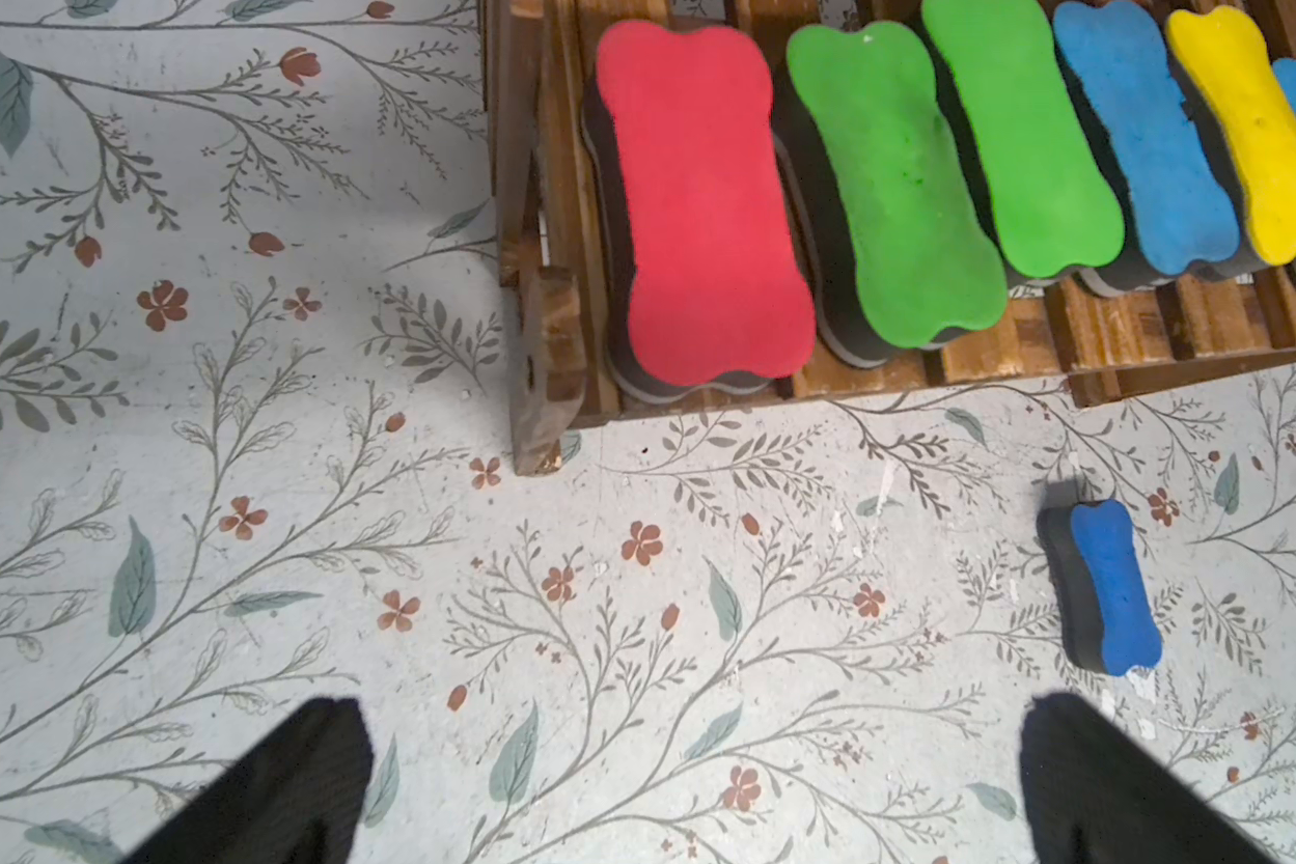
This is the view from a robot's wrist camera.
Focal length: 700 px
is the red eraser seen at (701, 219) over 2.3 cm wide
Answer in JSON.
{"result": true}
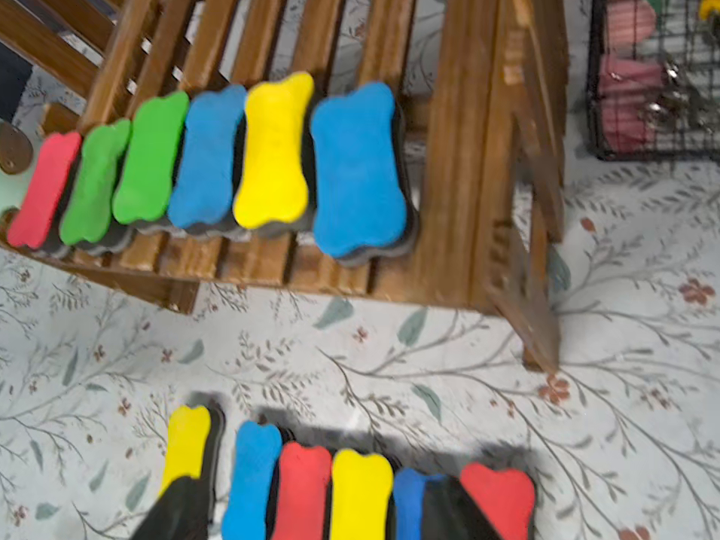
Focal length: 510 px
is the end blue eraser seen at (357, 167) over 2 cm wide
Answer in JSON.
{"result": true}
